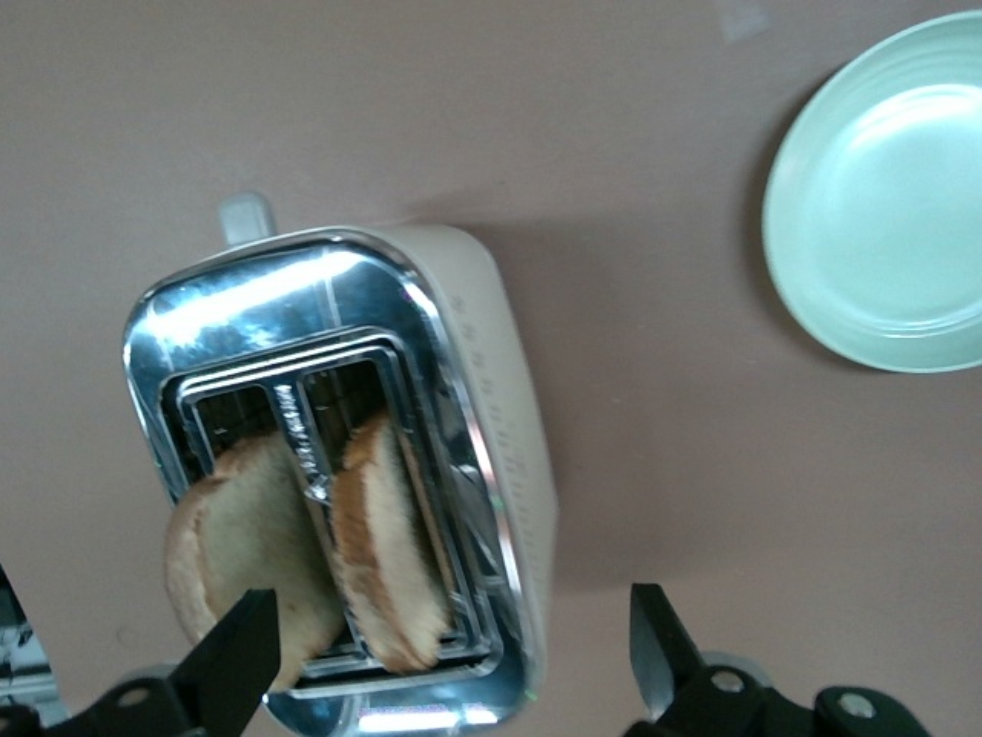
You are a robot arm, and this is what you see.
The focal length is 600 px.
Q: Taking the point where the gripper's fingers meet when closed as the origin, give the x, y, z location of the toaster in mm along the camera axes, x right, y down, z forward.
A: (-71, -79, 75)
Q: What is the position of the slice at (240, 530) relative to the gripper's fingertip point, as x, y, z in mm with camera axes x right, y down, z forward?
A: (-96, 3, 83)
